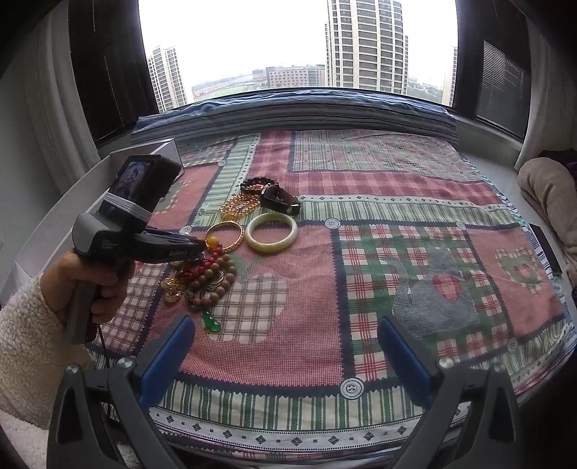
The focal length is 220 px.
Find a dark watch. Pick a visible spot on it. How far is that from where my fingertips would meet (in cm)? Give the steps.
Where the fingertips would meet: at (287, 310), depth ≈ 12.9 cm
Dark watch: at (275, 199), depth ≈ 37.0 cm
Ahead = object depth − fingertip depth = 37.0 − 12.9 = 24.1 cm
Right of the fingertips ≈ -1.8 cm
Down from the fingertips ≈ -12.2 cm
Straight-line distance = √(ahead² + right² + down²) = √(24.1² + (-1.8)² + (-12.2)²) = 27.1 cm
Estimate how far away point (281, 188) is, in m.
0.376
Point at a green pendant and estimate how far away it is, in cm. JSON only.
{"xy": [211, 323], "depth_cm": 24.1}
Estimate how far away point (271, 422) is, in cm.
16.1
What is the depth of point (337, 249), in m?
0.300
